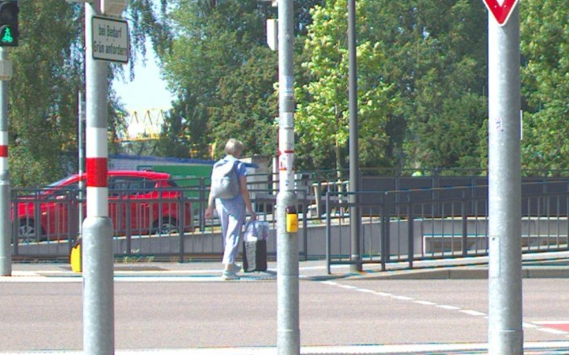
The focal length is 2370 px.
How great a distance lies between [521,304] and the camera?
905 inches

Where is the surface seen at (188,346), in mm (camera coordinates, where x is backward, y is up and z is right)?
(-18301, -1294, -742)

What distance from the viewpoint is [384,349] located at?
18057 mm

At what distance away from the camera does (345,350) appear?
1768 cm

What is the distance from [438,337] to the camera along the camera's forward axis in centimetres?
1936

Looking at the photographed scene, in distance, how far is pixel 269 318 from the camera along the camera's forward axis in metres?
21.1

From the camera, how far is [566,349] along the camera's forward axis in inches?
690

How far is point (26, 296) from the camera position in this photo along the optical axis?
2359cm

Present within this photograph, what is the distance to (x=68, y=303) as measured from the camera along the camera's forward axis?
22723 millimetres

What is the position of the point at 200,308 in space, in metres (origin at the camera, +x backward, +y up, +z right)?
(-22.00, -1.21, -0.77)

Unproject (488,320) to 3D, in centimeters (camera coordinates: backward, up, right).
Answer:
(-2127, -128, 183)

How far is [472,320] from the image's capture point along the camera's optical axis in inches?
835
